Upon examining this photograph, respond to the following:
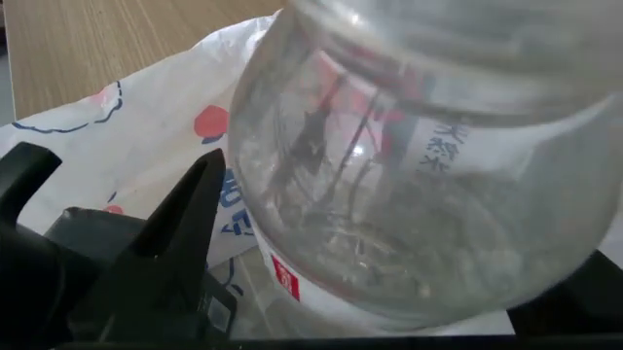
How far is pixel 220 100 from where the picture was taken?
20.2cm

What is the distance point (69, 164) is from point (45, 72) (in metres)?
0.198

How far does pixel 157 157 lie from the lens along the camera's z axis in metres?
0.177

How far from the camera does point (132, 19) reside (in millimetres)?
329

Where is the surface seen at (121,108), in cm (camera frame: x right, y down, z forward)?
(-9.5, -3.3, 16.0)

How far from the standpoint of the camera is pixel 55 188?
5.86 inches

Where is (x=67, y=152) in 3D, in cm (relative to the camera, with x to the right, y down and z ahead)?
(-11.0, -0.9, 14.3)

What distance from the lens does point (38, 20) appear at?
0.325 m

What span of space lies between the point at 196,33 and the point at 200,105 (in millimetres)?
165

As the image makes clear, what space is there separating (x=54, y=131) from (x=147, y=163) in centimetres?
4.7

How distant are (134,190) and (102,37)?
0.223 m

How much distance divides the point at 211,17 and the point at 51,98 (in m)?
0.169

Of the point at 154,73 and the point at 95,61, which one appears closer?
the point at 154,73

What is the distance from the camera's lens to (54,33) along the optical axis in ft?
1.025

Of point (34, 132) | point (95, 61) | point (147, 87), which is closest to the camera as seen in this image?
point (34, 132)

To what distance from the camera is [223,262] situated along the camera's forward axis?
0.593 feet

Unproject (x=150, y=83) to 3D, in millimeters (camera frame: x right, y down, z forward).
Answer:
(-87, -50, 174)

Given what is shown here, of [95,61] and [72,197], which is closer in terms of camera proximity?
[72,197]

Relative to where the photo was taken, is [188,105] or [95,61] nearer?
[188,105]

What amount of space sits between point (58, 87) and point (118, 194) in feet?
0.551

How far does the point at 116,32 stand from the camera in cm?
31.5

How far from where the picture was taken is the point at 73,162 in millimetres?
149

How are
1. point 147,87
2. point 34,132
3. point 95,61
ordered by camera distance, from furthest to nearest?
point 95,61, point 147,87, point 34,132
